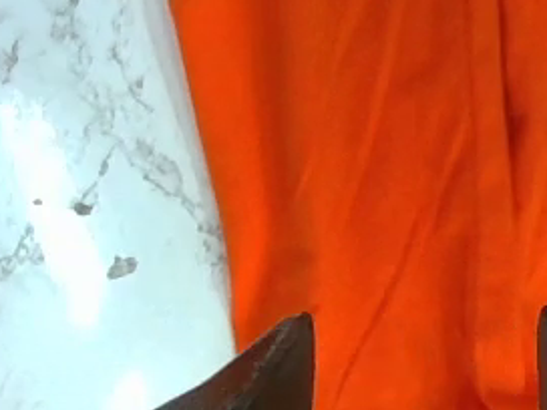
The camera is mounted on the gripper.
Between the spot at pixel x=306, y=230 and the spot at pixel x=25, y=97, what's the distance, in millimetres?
104
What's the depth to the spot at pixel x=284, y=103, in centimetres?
28.3
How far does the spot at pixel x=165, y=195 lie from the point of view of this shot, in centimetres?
29.3
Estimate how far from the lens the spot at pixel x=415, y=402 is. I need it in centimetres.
30.9
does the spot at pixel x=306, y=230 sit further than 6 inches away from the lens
Yes
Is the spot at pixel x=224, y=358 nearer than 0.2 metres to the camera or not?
No
